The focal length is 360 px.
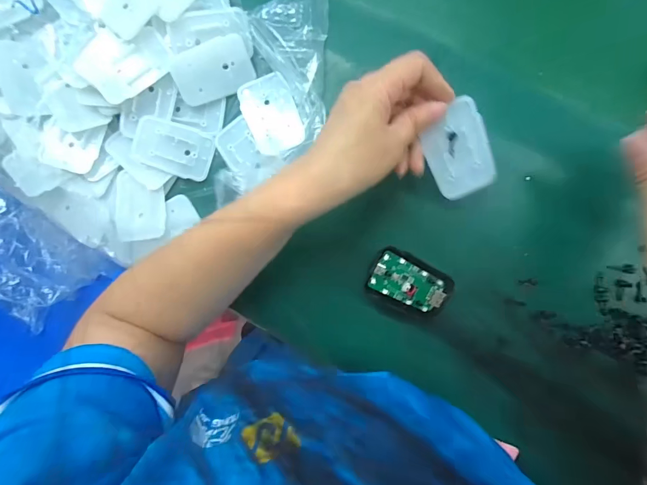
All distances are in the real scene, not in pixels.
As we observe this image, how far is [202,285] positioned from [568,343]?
30.1cm

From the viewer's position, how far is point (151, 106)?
12.88 inches

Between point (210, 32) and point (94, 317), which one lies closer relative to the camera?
point (94, 317)

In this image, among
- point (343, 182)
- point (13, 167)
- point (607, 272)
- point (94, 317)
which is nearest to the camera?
point (343, 182)

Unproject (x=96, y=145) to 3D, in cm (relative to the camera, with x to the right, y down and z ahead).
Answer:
(-20.8, -8.9, 33.0)

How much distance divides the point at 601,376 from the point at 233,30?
1.383 feet

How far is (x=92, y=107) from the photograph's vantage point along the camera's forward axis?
0.32 metres

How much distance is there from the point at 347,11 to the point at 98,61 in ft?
0.72

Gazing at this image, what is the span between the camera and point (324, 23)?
0.30 metres

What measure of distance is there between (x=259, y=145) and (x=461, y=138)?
17.1cm

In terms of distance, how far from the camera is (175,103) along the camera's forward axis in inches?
13.06

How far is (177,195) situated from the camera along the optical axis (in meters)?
0.34

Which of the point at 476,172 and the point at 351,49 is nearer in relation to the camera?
the point at 476,172

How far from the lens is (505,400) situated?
1.006ft

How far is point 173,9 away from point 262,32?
0.277 ft

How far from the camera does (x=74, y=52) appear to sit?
0.31m

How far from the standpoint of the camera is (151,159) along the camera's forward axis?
331 mm

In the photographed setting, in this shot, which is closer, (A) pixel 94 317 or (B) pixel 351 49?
(A) pixel 94 317

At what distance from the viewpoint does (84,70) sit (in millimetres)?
312

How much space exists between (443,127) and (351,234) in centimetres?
11.5

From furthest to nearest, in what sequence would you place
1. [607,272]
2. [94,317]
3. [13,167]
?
[13,167]
[607,272]
[94,317]

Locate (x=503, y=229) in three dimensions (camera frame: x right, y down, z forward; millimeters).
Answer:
(155, -11, 309)

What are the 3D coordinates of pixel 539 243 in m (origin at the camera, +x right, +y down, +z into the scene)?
(0.181, 0.001, 0.300)
